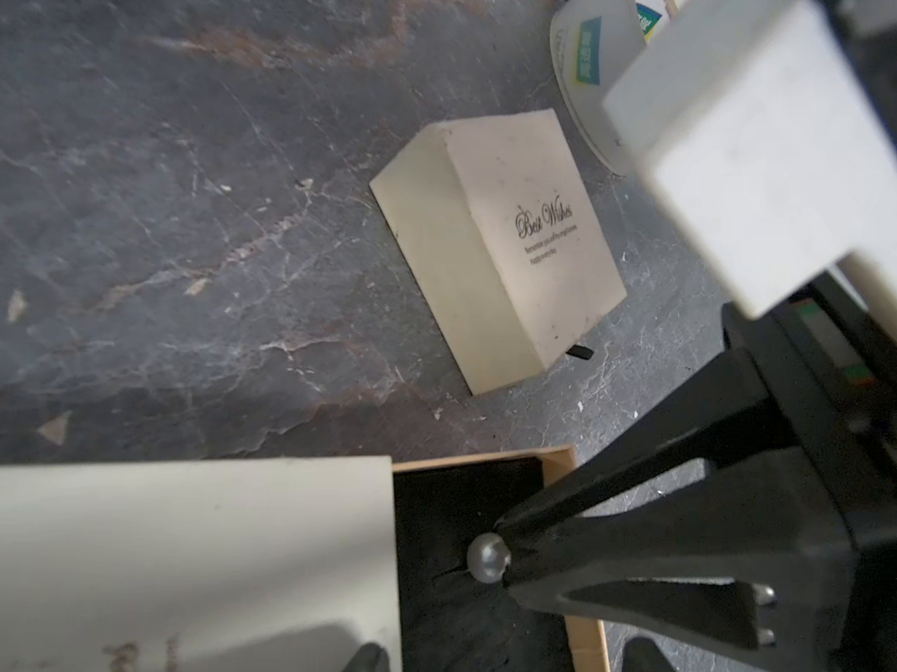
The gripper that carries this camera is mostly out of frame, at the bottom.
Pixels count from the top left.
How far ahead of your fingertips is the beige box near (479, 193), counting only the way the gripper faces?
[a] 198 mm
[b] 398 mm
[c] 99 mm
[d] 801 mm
c
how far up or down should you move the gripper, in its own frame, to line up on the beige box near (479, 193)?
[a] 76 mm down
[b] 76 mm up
b
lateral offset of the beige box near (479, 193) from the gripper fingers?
7 mm left
